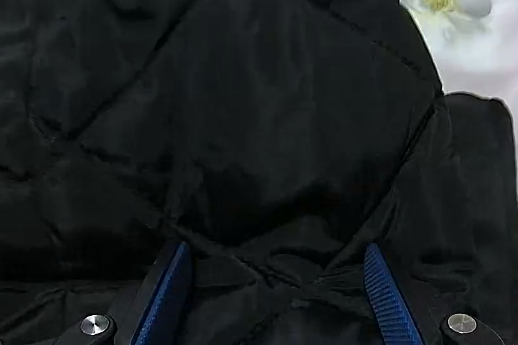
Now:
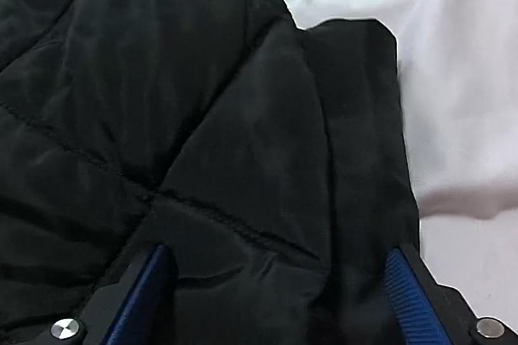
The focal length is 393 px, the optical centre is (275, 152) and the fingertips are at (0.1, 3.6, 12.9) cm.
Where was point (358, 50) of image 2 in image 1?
[488, 136]
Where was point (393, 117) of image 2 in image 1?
[513, 211]
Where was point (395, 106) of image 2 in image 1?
[513, 199]
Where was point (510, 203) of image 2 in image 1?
out of view
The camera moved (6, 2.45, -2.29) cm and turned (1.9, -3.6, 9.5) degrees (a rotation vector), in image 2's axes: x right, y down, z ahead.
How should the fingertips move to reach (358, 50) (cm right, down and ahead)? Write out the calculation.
Match in image 1: (488, 136)
Lens distortion: too large to triangulate
Estimated depth ≈ 15.1 cm
Right of the camera ≈ 3.3 cm
Down from the camera ≈ -4.1 cm
Offset = (right, down, depth) - fingertips = (3.3, -4.1, 15.1) - (0.1, 3.6, 12.9) = (3.2, -7.7, 2.2) cm
Would the fingertips close on that exact spot? no
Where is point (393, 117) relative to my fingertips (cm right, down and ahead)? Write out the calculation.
Match in image 1: (513, 211)
Lens distortion: too large to triangulate
Estimated depth ≈ 14.4 cm
Right of the camera ≈ 4.5 cm
Down from the camera ≈ -1.3 cm
Offset = (right, down, depth) - fingertips = (4.5, -1.3, 14.4) - (0.1, 3.6, 12.9) = (4.4, -4.9, 1.5) cm
Would the fingertips close on that exact spot? no
